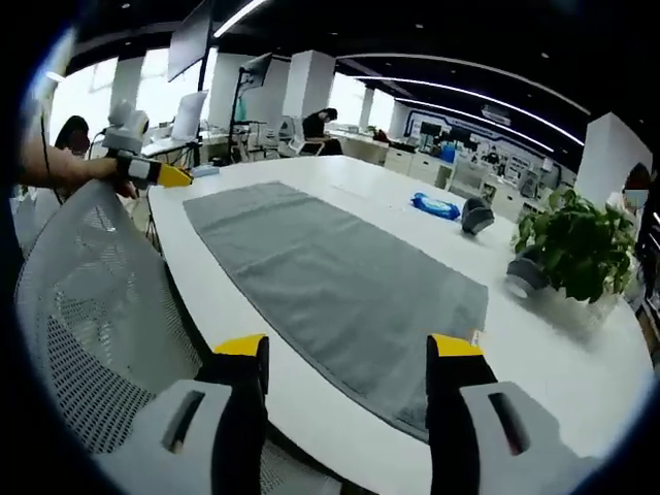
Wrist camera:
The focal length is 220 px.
Please determine whether the surface at (337, 222) is closer to the camera than the surface at (224, 306).
Answer: No.
What's the depth to the surface at (443, 161)? Measure in m. No need to be exact.
Answer: 3.05
Report the depth value at the surface at (473, 112). Measure in m. No need to be exact.
Answer: 4.79
Please report the distance between the lens and the surface at (250, 378). Measure in m. No need to be exact.
Answer: 0.07
